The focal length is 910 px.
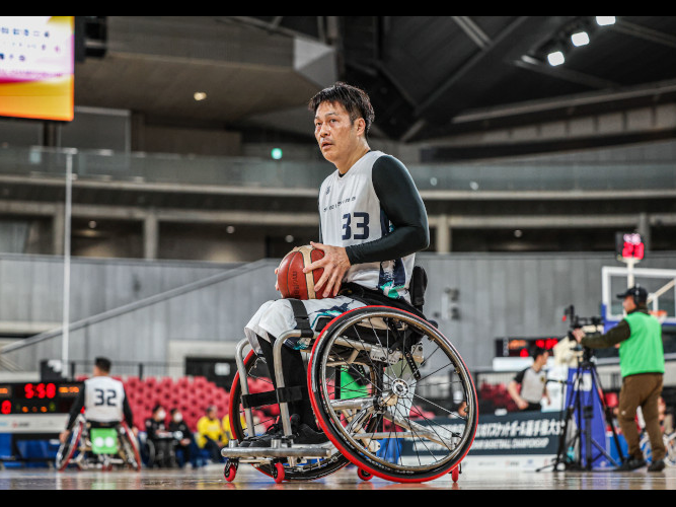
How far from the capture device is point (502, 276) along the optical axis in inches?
1003

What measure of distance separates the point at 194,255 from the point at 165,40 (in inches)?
301

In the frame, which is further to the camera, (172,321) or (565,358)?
(172,321)

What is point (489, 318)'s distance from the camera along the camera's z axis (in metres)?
25.2

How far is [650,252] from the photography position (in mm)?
25708

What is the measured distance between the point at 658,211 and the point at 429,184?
7.16m

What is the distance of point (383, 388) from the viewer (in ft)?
10.2

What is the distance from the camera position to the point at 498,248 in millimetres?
31753

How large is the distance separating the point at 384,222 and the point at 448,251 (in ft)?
83.4

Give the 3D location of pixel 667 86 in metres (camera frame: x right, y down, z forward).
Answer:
(10.85, -5.49, 29.91)

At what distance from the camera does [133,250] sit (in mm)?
29918

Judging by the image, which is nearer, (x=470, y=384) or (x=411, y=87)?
(x=470, y=384)

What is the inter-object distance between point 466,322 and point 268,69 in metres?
9.41

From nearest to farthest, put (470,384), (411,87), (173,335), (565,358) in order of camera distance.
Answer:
(470,384), (565,358), (173,335), (411,87)

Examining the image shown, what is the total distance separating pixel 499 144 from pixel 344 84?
97.6ft

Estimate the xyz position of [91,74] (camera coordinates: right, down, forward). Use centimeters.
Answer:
(-732, -532, 2698)

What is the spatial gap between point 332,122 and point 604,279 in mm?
14715

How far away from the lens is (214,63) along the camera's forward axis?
2647 centimetres

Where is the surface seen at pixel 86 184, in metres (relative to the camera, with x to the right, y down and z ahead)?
(-7.24, -2.00, 26.12)

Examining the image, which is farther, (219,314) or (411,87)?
(411,87)

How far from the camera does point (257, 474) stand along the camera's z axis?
6386 millimetres

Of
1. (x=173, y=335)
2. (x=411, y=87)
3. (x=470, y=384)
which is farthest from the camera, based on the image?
(x=411, y=87)

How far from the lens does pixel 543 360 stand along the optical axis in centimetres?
1080
